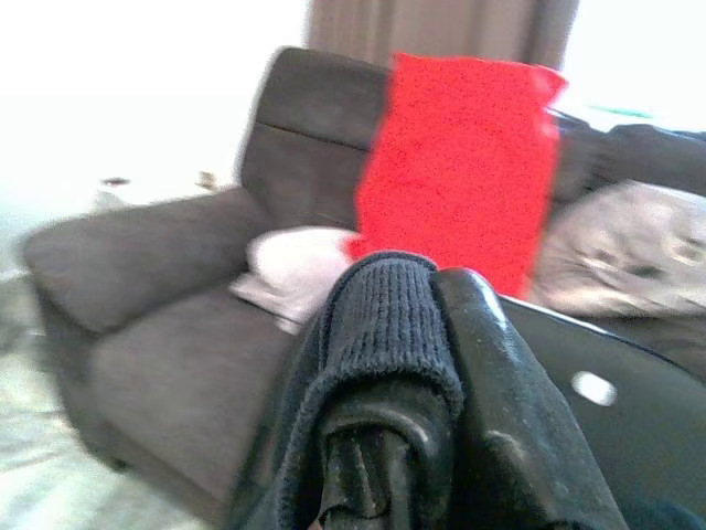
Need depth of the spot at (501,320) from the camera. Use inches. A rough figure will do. 3
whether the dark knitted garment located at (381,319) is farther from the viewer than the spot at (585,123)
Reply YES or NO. NO.
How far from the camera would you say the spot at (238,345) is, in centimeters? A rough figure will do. 79
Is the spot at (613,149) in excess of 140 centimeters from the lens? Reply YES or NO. NO.
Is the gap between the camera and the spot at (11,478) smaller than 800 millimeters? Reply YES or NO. NO.
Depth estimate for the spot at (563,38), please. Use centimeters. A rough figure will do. 120
